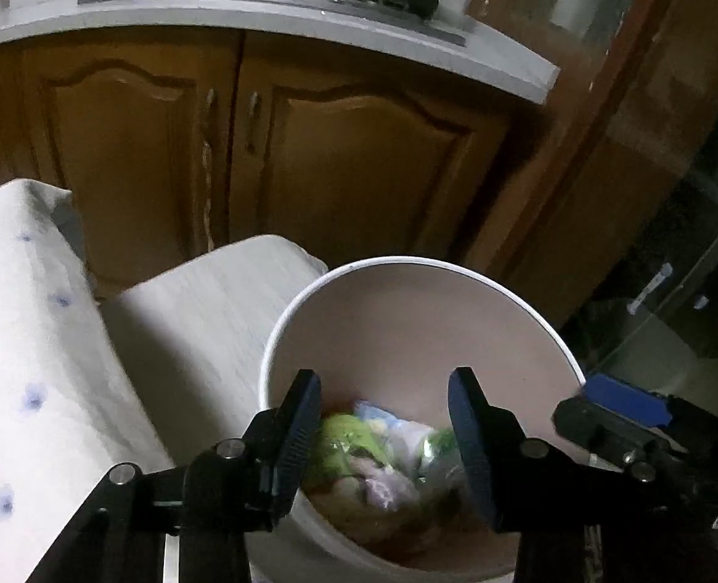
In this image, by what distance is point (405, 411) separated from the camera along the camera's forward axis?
37.0 cm

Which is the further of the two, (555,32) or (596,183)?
(555,32)

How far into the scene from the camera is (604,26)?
1.289 feet

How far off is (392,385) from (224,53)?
513 mm

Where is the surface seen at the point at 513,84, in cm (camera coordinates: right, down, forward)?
(23.0, -31.5, 47.9)

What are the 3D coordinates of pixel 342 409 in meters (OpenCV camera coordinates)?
(-0.017, 0.116, 0.360)

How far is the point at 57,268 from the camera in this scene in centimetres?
21.3

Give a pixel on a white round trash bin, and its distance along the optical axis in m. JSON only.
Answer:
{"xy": [417, 271], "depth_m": 0.264}

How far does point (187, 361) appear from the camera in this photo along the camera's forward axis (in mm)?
416

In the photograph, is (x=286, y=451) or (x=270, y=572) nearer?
(x=286, y=451)

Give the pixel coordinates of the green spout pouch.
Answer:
(341, 441)

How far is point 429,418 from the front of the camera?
35.2cm

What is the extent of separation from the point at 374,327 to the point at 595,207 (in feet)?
1.585

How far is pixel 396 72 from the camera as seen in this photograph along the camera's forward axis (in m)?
0.503

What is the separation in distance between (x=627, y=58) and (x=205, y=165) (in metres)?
0.678

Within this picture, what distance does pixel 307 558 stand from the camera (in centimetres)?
29.8

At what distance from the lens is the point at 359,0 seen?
58.4 cm

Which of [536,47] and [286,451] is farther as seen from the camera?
[536,47]

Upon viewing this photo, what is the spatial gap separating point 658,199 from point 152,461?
77.2 cm
